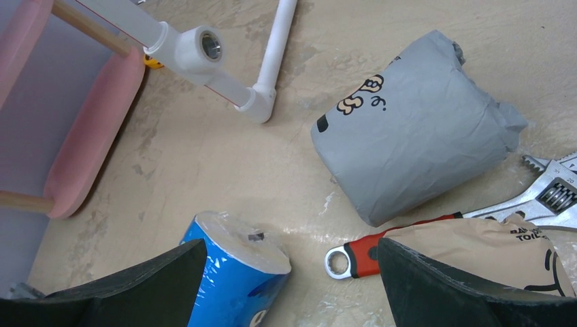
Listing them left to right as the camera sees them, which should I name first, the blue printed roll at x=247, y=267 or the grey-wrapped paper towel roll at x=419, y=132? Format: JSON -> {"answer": "the blue printed roll"}
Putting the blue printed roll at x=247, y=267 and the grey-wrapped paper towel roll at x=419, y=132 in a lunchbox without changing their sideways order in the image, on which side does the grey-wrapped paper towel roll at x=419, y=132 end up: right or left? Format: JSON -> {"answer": "right"}
